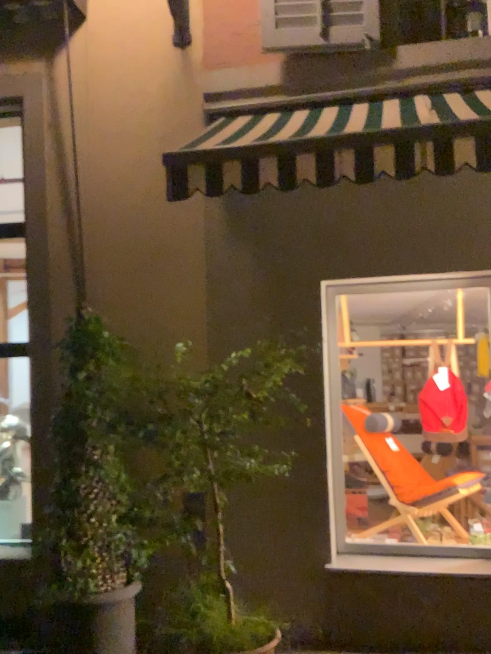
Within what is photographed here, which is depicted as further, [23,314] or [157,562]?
[23,314]

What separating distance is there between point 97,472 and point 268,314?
4.74ft

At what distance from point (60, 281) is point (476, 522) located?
308 cm

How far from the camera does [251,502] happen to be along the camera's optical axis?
14.7ft

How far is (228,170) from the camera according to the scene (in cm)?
329

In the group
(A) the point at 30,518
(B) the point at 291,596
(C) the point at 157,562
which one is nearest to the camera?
(C) the point at 157,562

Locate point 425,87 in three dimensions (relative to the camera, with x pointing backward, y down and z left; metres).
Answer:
(-4.20, -1.38, -1.04)

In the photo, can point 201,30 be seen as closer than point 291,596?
No

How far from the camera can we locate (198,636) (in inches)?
137

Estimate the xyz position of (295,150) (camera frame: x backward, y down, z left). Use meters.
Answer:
(-3.22, -0.78, -0.22)

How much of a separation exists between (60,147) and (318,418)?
248 cm

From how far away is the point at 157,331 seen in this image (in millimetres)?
4671

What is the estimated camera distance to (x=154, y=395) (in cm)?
373

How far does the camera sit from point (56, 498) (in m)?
4.27

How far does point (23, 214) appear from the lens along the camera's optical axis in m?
4.89

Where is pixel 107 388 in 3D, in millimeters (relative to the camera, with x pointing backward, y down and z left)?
(-3777, 324, 726)

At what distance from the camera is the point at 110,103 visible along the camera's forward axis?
15.7 ft

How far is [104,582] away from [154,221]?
2.24 metres

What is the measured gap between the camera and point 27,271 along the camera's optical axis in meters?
4.84

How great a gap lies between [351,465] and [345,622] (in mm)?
977

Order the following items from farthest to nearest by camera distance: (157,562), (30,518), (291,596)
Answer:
(30,518), (291,596), (157,562)

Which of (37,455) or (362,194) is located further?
(37,455)

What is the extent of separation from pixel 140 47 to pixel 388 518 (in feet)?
11.5
